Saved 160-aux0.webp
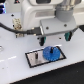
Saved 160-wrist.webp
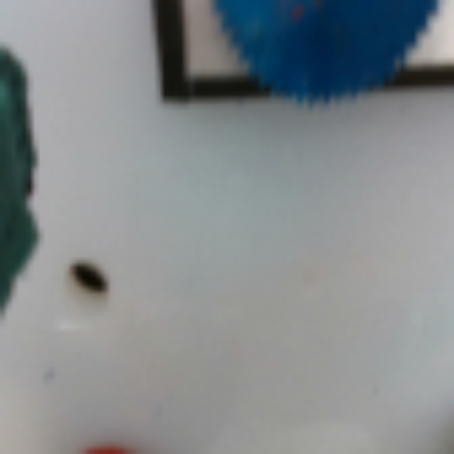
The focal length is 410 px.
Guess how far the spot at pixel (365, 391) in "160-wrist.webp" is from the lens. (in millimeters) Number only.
399

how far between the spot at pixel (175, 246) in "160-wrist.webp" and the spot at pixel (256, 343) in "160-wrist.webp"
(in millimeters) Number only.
124

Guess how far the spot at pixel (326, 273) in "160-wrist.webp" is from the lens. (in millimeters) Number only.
363

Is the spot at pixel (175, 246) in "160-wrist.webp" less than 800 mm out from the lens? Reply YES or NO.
YES

